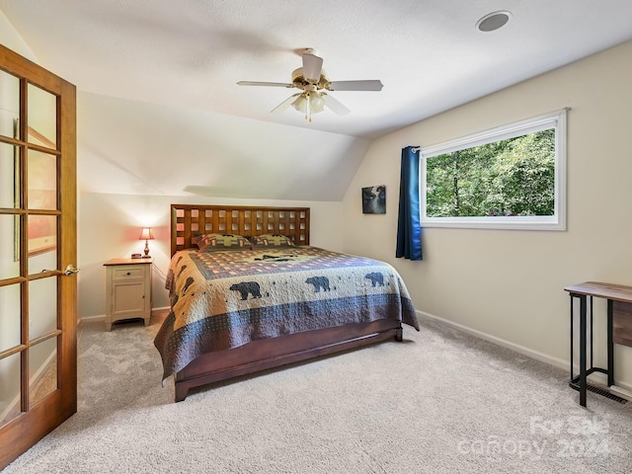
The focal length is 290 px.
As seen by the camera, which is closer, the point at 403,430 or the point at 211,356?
the point at 403,430

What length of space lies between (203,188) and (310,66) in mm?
2814

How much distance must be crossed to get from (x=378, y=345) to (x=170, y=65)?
3.06 meters

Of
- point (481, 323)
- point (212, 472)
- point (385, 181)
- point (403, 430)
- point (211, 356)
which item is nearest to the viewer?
point (212, 472)

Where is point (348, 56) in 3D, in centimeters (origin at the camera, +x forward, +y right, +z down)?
(225, 24, -137)

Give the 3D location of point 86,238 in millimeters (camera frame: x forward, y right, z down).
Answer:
(3660, -2849, 18)

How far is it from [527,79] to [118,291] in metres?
4.62

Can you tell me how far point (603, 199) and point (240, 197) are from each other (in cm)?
411

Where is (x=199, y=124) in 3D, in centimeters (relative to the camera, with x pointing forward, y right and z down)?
(346, -136, -132)

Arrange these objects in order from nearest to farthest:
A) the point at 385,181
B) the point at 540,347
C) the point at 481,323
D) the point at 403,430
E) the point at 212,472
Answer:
the point at 212,472
the point at 403,430
the point at 540,347
the point at 481,323
the point at 385,181

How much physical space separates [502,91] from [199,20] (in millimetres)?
2703

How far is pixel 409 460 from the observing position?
4.90ft

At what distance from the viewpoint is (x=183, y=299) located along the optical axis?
2.11m

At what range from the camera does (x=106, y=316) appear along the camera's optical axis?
10.6 ft

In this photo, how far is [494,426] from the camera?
1.74 m

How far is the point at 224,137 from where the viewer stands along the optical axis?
3.71 m

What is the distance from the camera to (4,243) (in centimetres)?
159

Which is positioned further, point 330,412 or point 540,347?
point 540,347

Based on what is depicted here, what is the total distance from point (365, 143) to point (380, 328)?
285 centimetres

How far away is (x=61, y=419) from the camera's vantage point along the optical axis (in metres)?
1.74

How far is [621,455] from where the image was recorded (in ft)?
4.97

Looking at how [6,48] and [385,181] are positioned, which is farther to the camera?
[385,181]

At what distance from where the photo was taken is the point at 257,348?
7.47ft
